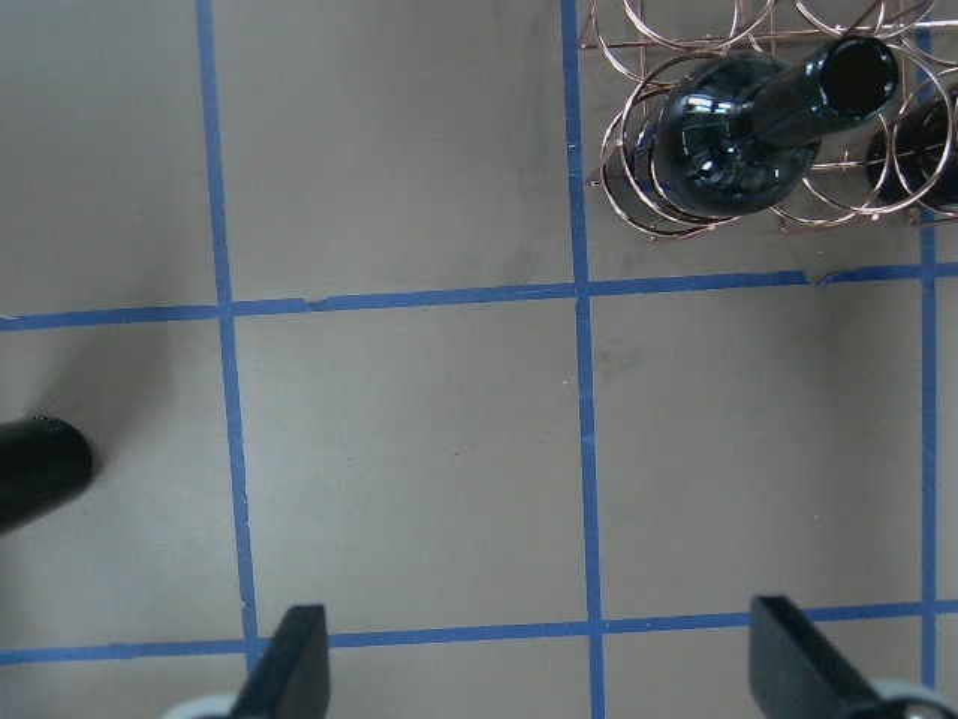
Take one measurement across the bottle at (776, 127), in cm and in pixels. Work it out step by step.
Real size ≈ 6.3 cm
Opposite edges: (714, 60), (810, 165)
Size in the image = √((810 - 714)² + (165 - 60)²) = 142 px
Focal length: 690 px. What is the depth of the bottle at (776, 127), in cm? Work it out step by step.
Depth = focal length × real size / size in the image = 690 × 6.3 / 142 = 30.6 cm
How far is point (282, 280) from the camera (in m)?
0.471
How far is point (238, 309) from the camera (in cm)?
47.3
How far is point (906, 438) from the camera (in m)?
0.479
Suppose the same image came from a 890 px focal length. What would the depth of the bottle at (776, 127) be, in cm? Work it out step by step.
Depth = focal length × real size / size in the image = 890 × 6.3 / 142 = 39.5 cm
